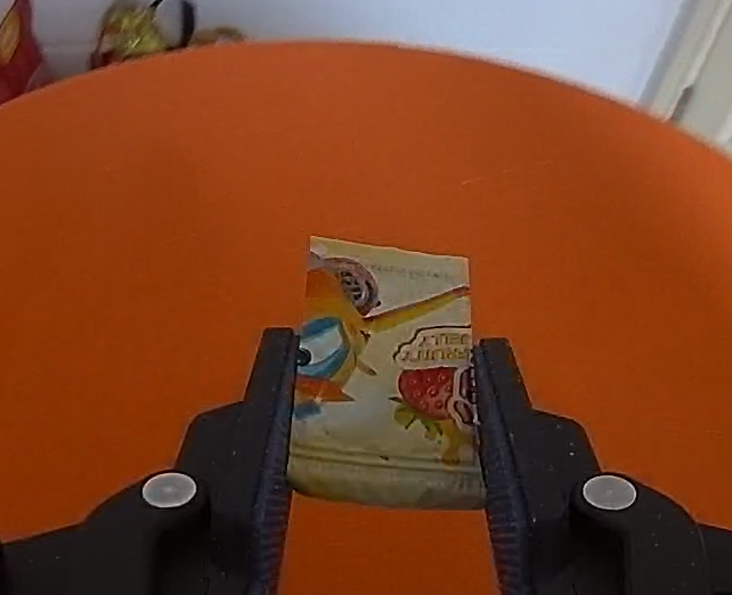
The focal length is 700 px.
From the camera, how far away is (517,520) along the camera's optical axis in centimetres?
8.2

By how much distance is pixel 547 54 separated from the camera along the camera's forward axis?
124.5cm

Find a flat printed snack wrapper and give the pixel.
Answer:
(385, 349)

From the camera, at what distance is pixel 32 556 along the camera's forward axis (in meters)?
0.075

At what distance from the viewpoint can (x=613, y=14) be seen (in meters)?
1.205

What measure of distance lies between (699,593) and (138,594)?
0.187ft

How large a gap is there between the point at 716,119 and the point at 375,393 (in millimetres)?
1353

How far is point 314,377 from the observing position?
0.118 meters

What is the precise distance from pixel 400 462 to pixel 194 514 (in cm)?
3.9

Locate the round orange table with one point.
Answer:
[106, 246]

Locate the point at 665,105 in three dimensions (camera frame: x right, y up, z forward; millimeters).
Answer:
(628, 383, 1339)

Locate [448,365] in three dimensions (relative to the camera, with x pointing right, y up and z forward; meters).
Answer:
(0.014, -0.012, 0.121)

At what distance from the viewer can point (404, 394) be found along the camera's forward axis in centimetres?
11.7

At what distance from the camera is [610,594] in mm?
71

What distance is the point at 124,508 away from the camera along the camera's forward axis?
0.258ft
